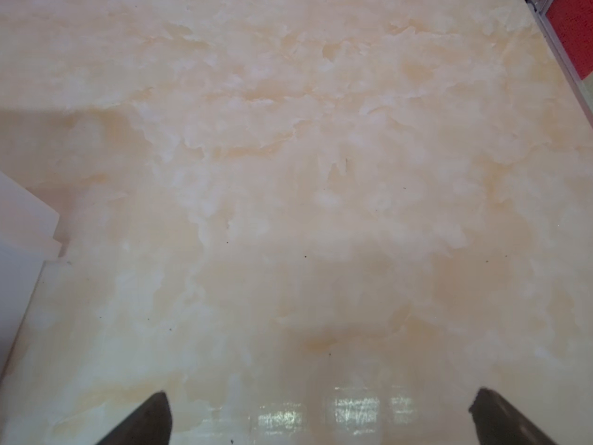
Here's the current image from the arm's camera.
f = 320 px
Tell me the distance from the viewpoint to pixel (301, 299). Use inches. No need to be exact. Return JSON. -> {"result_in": 7}
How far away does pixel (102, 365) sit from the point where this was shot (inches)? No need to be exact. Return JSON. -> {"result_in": 7}
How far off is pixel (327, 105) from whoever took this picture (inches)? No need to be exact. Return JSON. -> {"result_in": 10}
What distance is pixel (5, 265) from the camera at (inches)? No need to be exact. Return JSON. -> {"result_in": 7}
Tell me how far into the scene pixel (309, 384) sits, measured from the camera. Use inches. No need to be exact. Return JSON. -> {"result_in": 6}
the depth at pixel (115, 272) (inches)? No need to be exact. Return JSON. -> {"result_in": 8}
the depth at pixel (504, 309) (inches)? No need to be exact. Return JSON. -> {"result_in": 7}
